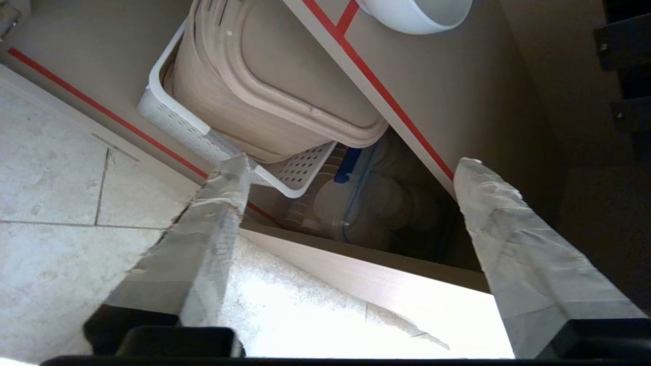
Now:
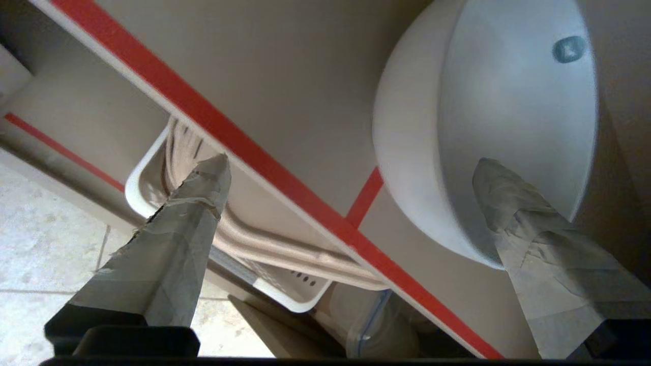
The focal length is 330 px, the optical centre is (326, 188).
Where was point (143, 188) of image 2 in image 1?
[163, 81]
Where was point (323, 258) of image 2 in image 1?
[314, 112]
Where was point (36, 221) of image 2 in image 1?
[39, 157]
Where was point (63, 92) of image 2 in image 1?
[60, 29]
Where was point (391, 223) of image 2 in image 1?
[363, 38]
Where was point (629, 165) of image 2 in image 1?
[524, 55]
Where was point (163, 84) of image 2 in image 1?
out of view
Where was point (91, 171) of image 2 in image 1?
[91, 103]
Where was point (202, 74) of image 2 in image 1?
out of view
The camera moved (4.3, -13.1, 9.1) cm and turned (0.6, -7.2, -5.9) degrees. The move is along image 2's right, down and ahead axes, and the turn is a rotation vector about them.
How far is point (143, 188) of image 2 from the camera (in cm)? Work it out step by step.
In image 1: (163, 81)
Lens distortion: small
With the camera's turn undone = (163, 81) rotated by (-0.6, 7.2, 5.9) degrees = (223, 77)
Shift in y = 77 - 188 = -111 px
Pixels from centre = 77 - 188 = -111 px
Depth = (focal length · move down - pixels from centre · move ahead) / shift = (330 · (-13.1) - (-111) · 9.1) / (-111) = (-4323 - (-1010.1)) / (-111) = -3312.9 / (-111) = 29.8 cm
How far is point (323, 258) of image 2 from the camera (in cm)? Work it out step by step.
In image 1: (314, 112)
Lens distortion: small
With the camera's turn undone = (314, 112) rotated by (-0.6, 7.2, 5.9) degrees = (363, 117)
Shift in y = 117 - 258 = -141 px
Pixels from centre = 117 - 188 = -71 px
Depth = (focal length · move down - pixels from centre · move ahead) / shift = (330 · (-13.1) - (-71) · 9.1) / (-141) = (-4323 - (-646.1)) / (-141) = -3676.9 / (-141) = 26.1 cm
